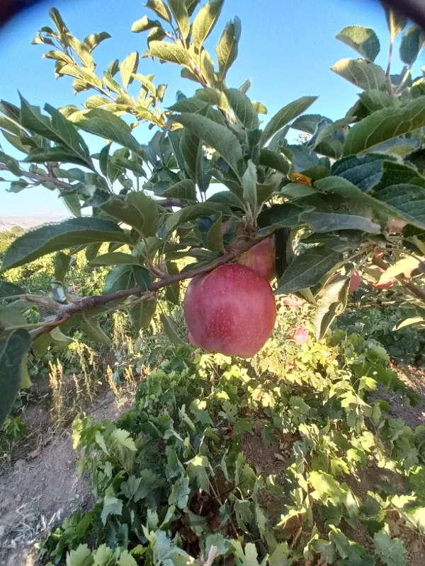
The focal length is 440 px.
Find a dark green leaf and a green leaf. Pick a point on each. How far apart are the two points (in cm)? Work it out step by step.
Dark green leaf: at (214, 138), depth ≈ 38.2 cm
Green leaf: at (338, 222), depth ≈ 35.2 cm
Offset in the image plane ≈ 12.4 cm
Depth offset = 38.2 - 35.2 = 3.0 cm
Distance = sqrt(offset in the image plane^2 + depth offset^2) = sqrt(12.4^2 + 3.0^2) = 12.8 cm
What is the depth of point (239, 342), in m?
0.55
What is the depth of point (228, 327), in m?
0.53
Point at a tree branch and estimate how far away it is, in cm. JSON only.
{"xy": [140, 291], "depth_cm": 46.8}
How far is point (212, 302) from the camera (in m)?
0.52
